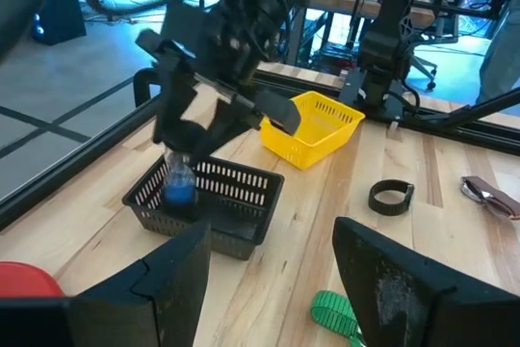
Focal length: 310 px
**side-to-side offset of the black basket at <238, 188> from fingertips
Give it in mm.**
left: 23 millimeters

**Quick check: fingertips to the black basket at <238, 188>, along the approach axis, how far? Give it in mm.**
approximately 274 millimeters

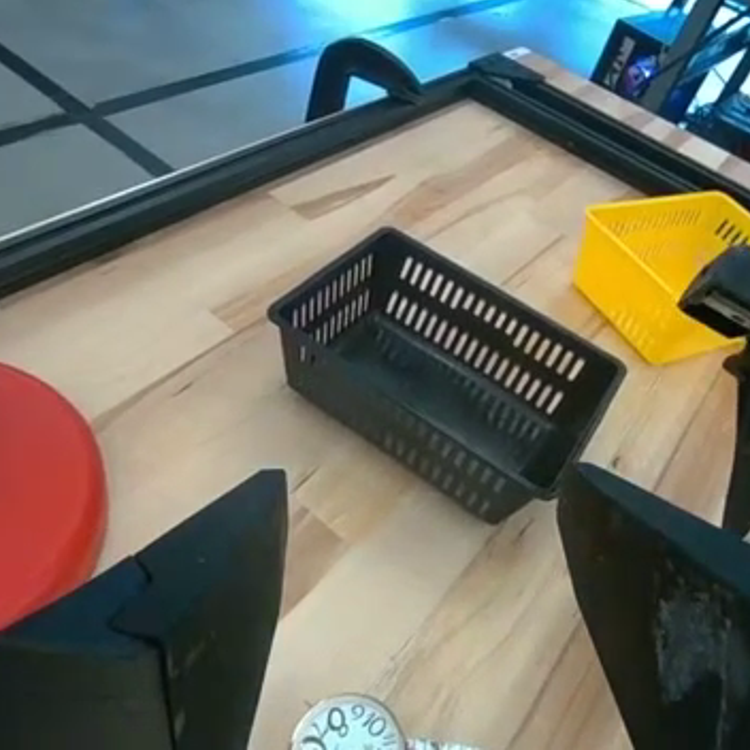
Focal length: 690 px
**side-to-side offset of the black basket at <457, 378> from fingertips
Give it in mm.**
right: 39 millimeters

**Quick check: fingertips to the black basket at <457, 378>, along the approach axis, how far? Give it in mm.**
approximately 277 millimeters

